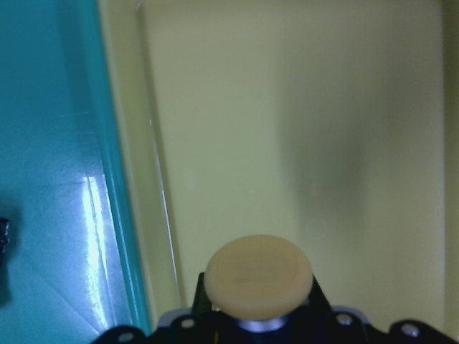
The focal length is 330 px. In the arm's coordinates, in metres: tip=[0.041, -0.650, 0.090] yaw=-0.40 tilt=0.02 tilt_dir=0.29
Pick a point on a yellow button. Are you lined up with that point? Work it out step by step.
Yellow button: pixel (259, 276)
Where the gripper would land: (245, 238)
Gap right in the image ~ -0.001 m
Gap up in the image ~ 0.023 m (as if seen from straight overhead; perspective puts the point's pixel below the landing spot)
Image right, in the arm's axes = (cos(yaw), sin(yaw)) = (cos(-0.40), sin(-0.40)) = (0.921, -0.389)
Image up, in the arm's axes = (-sin(yaw), cos(yaw)) = (0.389, 0.921)
Move = gap right * image right + gap up * image up = -0.001 * (0.921, -0.389) + 0.023 * (0.389, 0.921) = (0.008, 0.022) m
New position = tip + move = (0.041, -0.650) + (0.008, 0.022) = (0.049, -0.628) m
Distance to move = sqrt(0.008**2 + 0.022**2) = 0.023 m
Lined up (within 0.02 m)? 0.023 >= 0.02, so no
